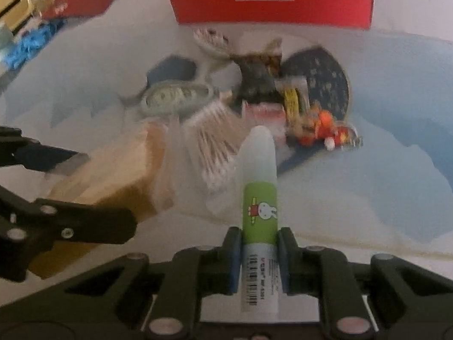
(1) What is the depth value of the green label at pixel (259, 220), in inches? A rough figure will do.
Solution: 5
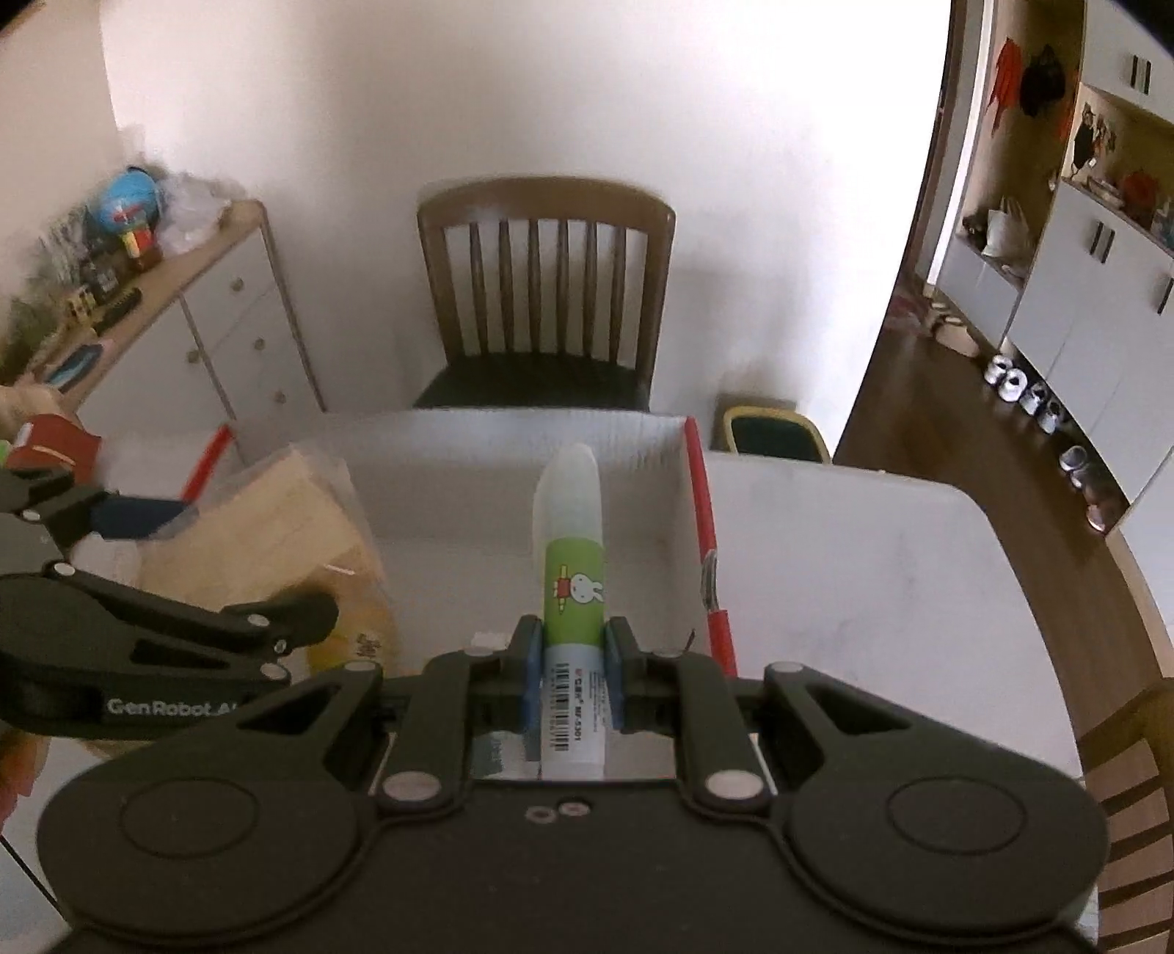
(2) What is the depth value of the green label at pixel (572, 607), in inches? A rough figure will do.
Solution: 5
